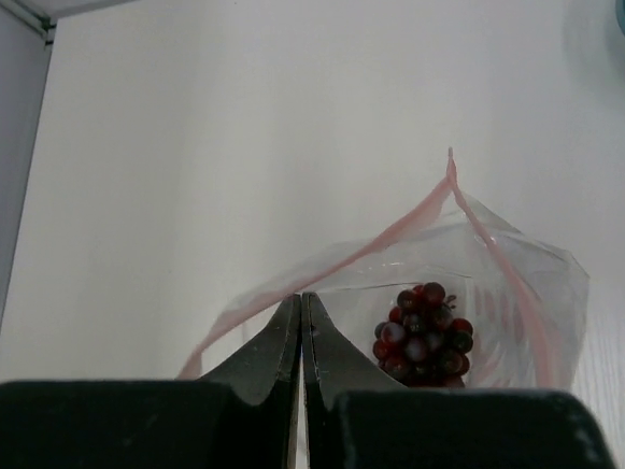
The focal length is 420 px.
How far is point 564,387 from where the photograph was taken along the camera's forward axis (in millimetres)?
349

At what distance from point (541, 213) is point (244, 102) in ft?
1.16

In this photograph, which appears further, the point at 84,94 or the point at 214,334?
the point at 84,94

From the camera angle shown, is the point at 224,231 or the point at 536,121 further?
the point at 224,231

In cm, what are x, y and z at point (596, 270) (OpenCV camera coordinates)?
(24.7, 3.1, 36.2)

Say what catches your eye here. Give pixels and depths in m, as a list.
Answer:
- grapes [425,332]: 0.347 m
- open bag [516,273]: 0.376 m

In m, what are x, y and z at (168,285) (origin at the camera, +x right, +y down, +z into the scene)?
(-0.171, 0.061, 0.498)

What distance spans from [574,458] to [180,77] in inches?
24.07

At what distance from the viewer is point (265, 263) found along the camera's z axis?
0.46 metres

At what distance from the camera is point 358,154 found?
45.7cm

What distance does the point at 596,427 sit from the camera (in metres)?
0.03

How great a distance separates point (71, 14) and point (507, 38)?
25.46 inches

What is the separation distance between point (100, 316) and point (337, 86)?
0.40m

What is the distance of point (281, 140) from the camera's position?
49.2cm

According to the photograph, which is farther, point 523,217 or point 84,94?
point 84,94

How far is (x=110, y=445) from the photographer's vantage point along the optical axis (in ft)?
0.10

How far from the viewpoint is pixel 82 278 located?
0.54 metres

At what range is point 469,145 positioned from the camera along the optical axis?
1.382 feet
